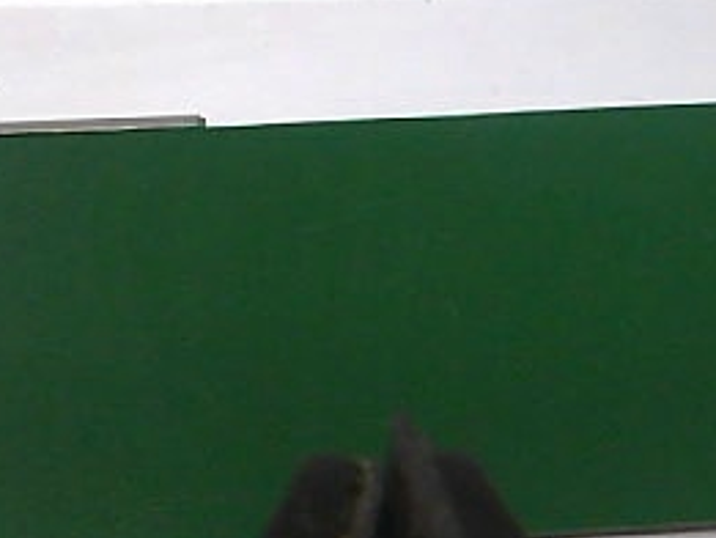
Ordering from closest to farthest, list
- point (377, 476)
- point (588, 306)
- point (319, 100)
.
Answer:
point (377, 476) < point (588, 306) < point (319, 100)

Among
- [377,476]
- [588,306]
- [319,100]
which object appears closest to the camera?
[377,476]

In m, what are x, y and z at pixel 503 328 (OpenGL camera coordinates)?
(0.039, -0.016, -0.362)

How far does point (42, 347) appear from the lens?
35.7 centimetres

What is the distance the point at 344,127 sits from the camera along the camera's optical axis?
41.2 centimetres

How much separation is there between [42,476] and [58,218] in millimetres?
87

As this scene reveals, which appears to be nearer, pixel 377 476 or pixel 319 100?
pixel 377 476

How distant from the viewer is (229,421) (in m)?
0.341

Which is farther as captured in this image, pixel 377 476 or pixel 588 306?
pixel 588 306

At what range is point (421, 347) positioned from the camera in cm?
35.8

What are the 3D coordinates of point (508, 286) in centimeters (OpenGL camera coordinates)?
(4.2, -0.5, -37.1)

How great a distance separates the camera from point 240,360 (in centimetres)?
35.4

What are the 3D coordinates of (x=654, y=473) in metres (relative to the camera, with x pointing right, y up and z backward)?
(0.073, -0.050, -0.332)

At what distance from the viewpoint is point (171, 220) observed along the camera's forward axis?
1.268 ft

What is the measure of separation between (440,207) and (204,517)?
0.393 ft

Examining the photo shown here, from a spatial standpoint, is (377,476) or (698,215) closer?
(377,476)

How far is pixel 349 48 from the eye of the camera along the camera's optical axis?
547 millimetres

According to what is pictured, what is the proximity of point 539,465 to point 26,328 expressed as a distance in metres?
0.140

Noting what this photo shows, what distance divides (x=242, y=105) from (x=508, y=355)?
0.205m

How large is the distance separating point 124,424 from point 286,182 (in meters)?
0.094

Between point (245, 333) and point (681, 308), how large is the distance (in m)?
0.119

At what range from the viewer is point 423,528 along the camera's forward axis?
0.337 ft

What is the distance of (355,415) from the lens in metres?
0.343
